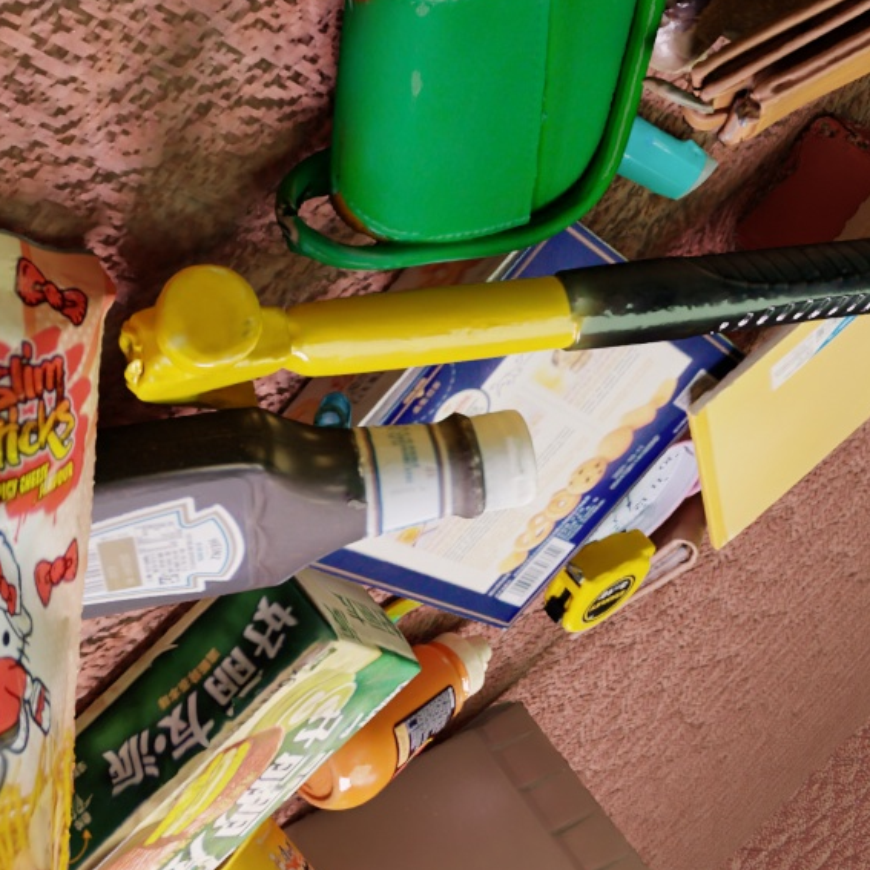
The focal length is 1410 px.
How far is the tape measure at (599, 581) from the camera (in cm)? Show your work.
Endpoints: (552, 621), (642, 531)
Physical size ≈ 6.6 cm
Size in pixels = √((642 - 552)² + (621 - 531)²) = 127 px
Distance from the camera = focal length × physical size / size in pixels = 1410 × 6.6 / 127 = 73.3 cm
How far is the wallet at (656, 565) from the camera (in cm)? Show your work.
Endpoints: (565, 605), (707, 518)
Physical size ≈ 10.1 cm
Size in pixels = √((707 - 565)² + (605 - 518)²) = 167 px
Distance from the camera = focal length × physical size / size in pixels = 1410 × 10.1 / 167 = 85.3 cm
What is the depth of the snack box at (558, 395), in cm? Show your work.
Endpoints: (620, 254), (338, 577)
Physical size ≈ 18.8 cm
Size in pixels = √((620 - 338)² + (577 - 254)²) = 429 px
Distance from the camera = focal length × physical size / size in pixels = 1410 × 18.8 / 429 = 61.8 cm
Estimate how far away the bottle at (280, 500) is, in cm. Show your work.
Endpoints: (90, 526), (533, 451)
Physical size ≈ 15.5 cm
Size in pixels = √((533 - 90)² + (526 - 451)²) = 449 px
Distance from the camera = focal length × physical size / size in pixels = 1410 × 15.5 / 449 = 48.7 cm
